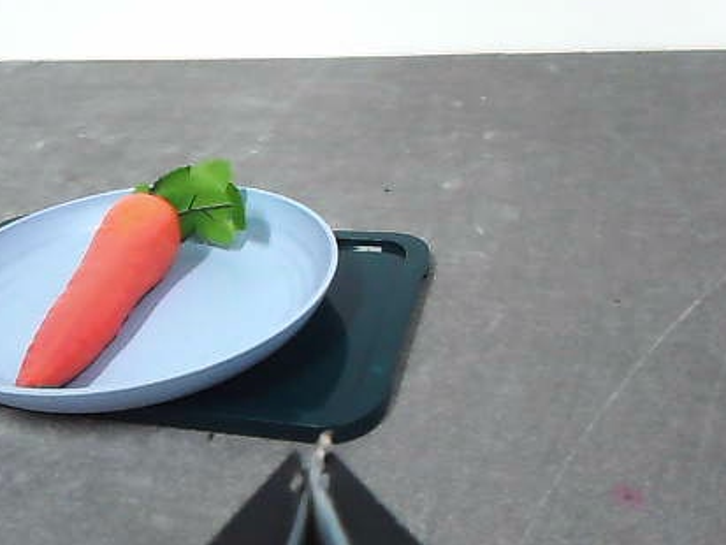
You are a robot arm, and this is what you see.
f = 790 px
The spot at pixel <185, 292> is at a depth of 39.8cm.
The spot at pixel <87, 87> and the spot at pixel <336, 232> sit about 41.1cm from each other.
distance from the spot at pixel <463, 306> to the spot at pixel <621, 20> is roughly 43.4cm
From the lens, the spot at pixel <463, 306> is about 39.1cm away.
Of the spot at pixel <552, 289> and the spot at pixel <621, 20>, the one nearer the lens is the spot at pixel <552, 289>.
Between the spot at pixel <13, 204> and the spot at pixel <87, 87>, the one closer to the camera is the spot at pixel <13, 204>.
